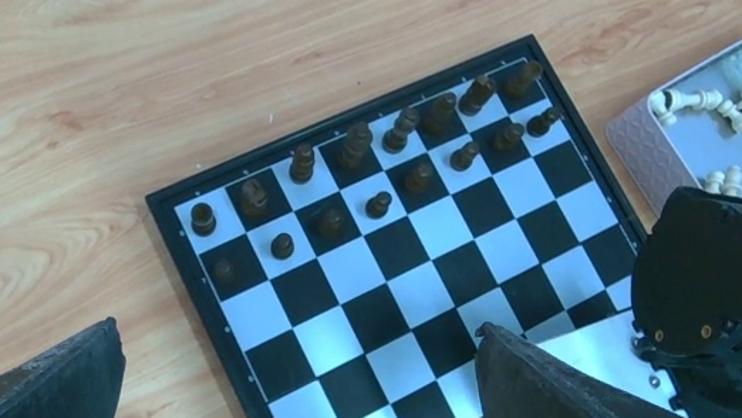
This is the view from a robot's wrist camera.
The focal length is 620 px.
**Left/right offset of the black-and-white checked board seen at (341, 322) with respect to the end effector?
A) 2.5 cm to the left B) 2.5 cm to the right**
B)

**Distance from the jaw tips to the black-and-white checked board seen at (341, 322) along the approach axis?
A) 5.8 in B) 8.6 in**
A)

